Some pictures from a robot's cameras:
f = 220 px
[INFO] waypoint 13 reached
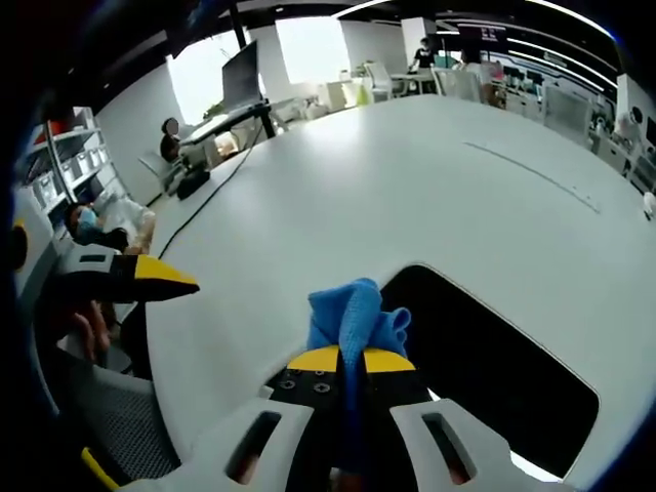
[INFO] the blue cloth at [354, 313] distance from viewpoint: 11.2cm
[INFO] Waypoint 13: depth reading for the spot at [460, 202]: 21.1cm
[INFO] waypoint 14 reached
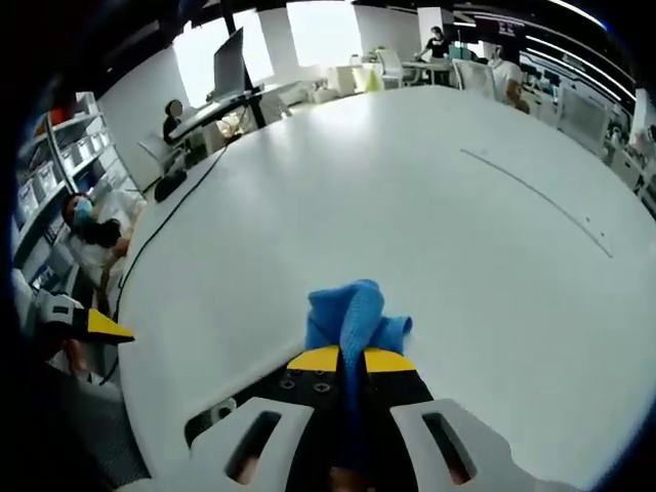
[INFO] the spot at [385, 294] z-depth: 15.3cm
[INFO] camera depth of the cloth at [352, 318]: 11.1cm
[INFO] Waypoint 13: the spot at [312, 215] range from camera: 23.7cm
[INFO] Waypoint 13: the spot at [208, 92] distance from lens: 260.8cm
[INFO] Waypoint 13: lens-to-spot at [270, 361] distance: 13.4cm
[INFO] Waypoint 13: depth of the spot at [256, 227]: 24.5cm
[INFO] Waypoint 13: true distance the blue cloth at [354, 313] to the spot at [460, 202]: 18.2cm
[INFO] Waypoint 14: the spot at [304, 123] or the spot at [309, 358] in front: the spot at [309, 358]
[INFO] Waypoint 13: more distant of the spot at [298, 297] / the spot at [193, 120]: the spot at [193, 120]
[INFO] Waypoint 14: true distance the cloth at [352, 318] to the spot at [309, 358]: 3.2cm
